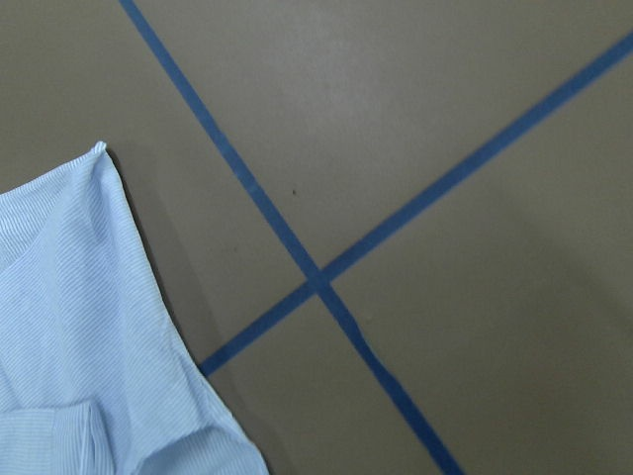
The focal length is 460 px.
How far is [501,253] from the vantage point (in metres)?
0.256

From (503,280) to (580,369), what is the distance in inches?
2.28

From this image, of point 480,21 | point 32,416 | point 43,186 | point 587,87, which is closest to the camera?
point 587,87

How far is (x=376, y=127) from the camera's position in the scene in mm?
289

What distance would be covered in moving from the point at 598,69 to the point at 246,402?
0.934 feet

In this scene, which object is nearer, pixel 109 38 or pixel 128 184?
pixel 128 184

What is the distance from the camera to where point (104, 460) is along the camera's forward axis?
0.979ft

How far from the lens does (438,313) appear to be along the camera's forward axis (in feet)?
0.857

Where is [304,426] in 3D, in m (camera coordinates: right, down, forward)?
(-0.008, 0.114, 0.274)

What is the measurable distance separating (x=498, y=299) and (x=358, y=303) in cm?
7.9

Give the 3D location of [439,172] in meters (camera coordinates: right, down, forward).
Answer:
(0.073, -0.038, 0.273)

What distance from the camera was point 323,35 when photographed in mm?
310

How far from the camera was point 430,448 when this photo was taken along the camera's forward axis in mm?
251

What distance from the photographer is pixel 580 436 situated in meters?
0.232

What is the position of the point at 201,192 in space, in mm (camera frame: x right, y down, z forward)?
(-81, -30, 319)

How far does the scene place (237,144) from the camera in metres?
0.317

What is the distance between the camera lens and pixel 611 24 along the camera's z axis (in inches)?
10.15

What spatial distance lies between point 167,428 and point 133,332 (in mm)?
70

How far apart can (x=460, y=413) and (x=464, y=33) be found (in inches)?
8.84

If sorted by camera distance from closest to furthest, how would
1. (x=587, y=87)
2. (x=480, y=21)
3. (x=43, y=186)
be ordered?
(x=587, y=87) → (x=480, y=21) → (x=43, y=186)

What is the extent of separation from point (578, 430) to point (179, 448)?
231 mm

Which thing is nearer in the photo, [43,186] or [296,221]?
[296,221]
